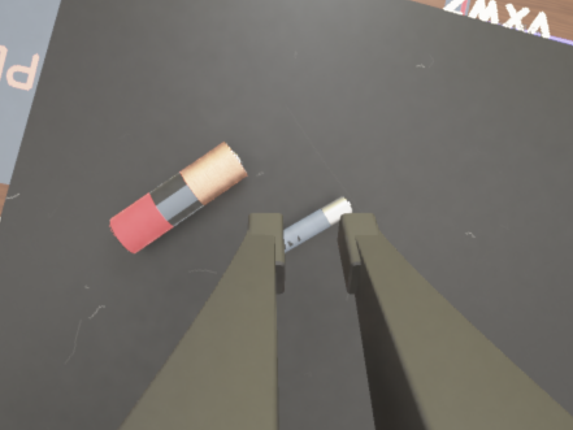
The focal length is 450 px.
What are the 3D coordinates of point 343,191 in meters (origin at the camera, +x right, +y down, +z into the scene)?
(0.031, -0.013, 0.244)

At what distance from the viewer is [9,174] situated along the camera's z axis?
228 millimetres

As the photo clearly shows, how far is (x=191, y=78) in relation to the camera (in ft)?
0.77

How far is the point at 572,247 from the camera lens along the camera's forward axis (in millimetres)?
256

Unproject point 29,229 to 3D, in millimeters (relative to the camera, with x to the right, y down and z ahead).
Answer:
(-134, 7, 230)

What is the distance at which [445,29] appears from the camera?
0.24 meters

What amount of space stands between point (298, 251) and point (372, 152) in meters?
0.07

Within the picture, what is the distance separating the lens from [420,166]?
0.809 ft

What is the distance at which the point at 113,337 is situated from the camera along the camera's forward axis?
236 millimetres

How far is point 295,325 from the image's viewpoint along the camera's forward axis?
24.4 centimetres

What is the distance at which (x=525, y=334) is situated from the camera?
25.5 centimetres
